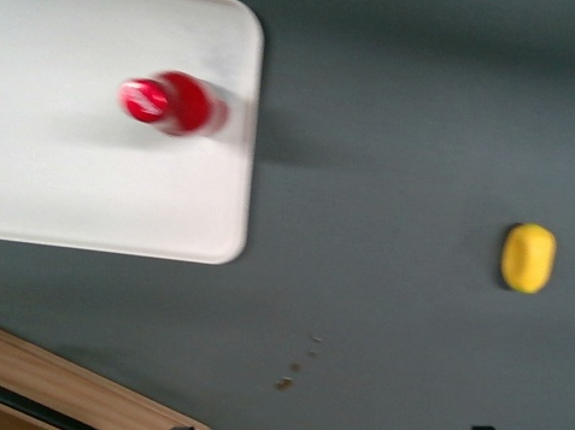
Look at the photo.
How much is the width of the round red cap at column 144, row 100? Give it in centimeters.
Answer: Somewhere near 3.1 cm.
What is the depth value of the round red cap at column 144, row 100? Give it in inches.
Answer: Close to 12.3 in.
